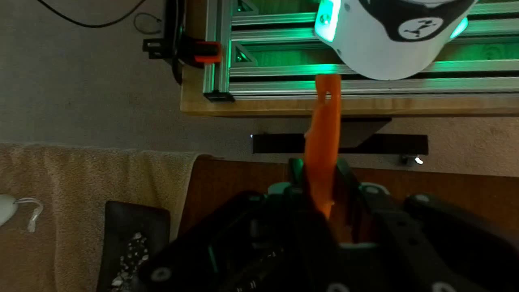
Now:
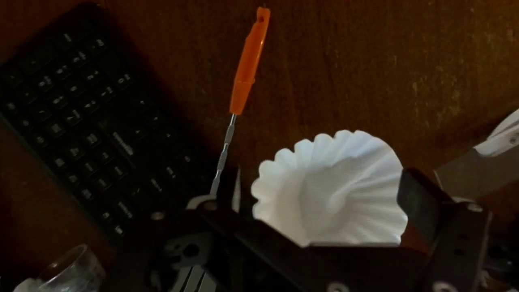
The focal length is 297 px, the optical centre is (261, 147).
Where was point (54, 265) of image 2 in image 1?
out of view
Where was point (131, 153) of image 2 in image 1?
out of view
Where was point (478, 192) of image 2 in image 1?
out of view
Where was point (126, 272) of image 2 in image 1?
on the gripper
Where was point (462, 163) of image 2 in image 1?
out of view
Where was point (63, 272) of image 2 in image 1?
out of view
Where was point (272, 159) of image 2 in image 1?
out of view
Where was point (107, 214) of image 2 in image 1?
out of view
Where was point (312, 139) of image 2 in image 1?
out of view
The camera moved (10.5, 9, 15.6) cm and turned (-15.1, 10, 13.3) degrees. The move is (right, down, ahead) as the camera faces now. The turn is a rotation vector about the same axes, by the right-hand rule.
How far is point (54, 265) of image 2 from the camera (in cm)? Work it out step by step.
In image 1: out of view, so can't triangulate
Estimated depth ≈ 31.2 cm
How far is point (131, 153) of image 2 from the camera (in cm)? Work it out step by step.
In image 1: out of view, so can't triangulate
Estimated depth ≈ 28.6 cm
